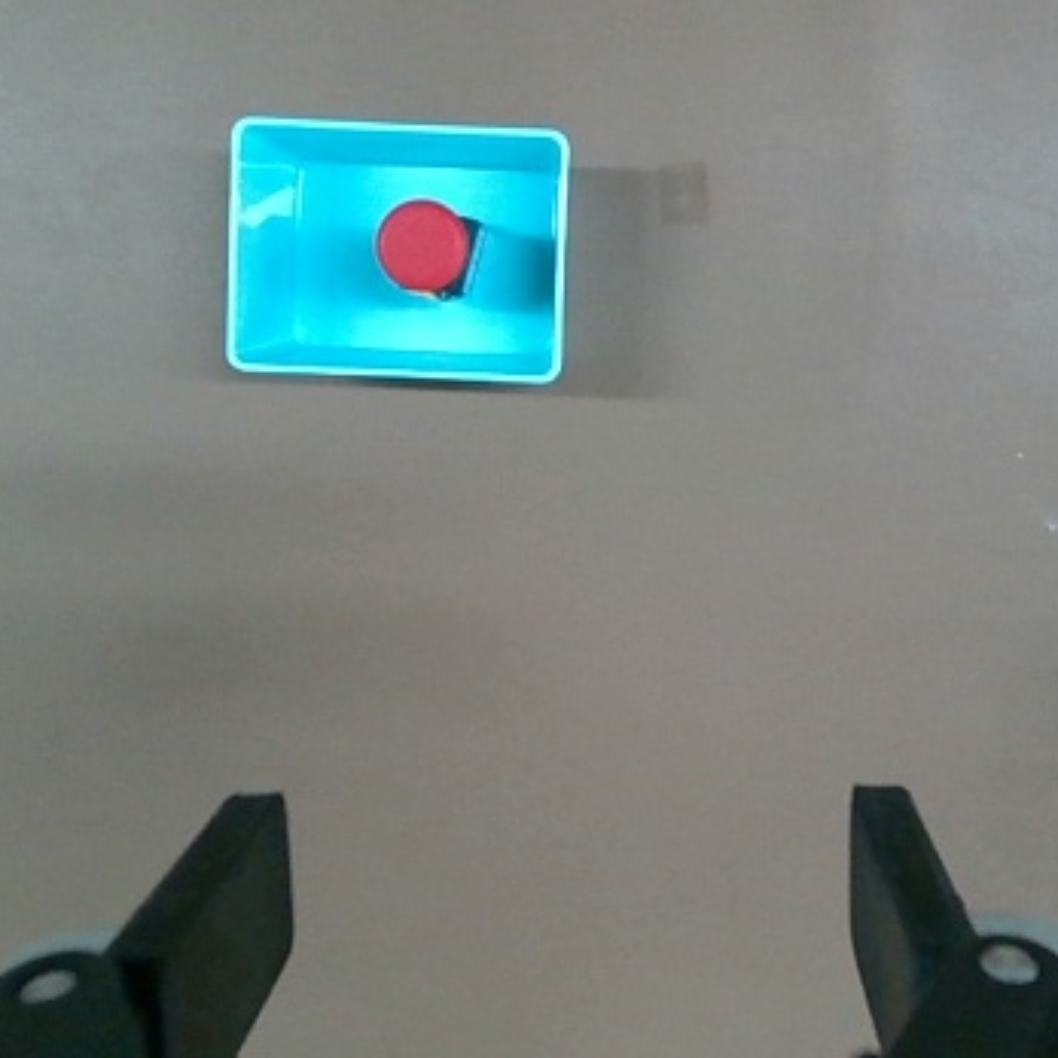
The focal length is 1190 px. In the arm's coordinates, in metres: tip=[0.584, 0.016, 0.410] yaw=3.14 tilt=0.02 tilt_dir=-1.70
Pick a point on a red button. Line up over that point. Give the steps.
Red button: at (425, 236)
Spot straight below the gripper: (625, 457)
Error right in the image ≈ -0.080 m
Error up in the image ≈ 0.105 m
Image right, in the arm's axes = (cos(yaw), sin(yaw)) = (cos(3.14), sin(3.14)) = (-1.000, 0.002)
Image up, in the arm's axes = (-sin(yaw), cos(yaw)) = (-0.002, -1.000)
Move = error right × image right + error up × image up = -0.080 × (-1.000, 0.002) + 0.105 × (-0.002, -1.000) = (0.080, -0.105) m
Goal = tip + move = (0.584, 0.016) + (0.080, -0.105) = (0.664, -0.089) m
Length of the move = √(0.080² + (-0.105)²) = 0.132 m
Already lined up (within 0.02 m)? 0.132 ≥ 0.02, so no
